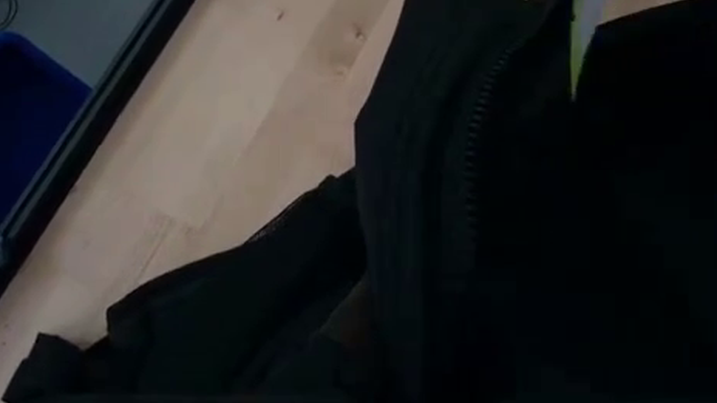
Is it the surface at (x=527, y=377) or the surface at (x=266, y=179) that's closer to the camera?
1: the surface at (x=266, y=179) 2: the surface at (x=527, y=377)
2
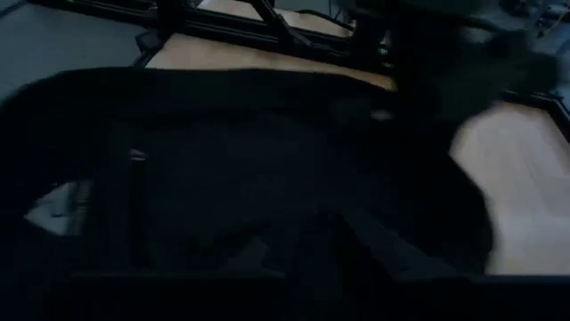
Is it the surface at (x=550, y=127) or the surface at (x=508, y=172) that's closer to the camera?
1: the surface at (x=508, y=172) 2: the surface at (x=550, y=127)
1
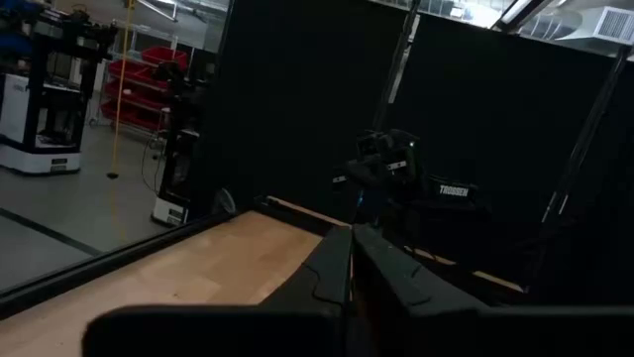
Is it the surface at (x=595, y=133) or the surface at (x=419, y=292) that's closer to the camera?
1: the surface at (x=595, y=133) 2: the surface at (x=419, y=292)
2
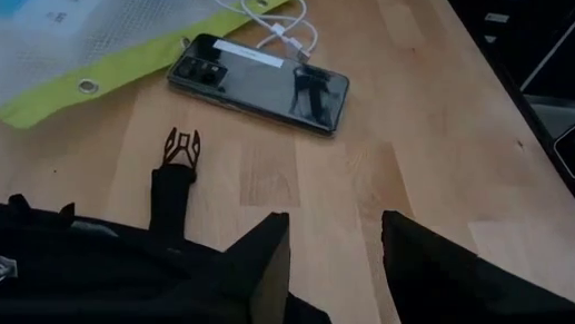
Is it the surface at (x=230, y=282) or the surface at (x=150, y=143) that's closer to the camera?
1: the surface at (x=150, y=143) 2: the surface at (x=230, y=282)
2
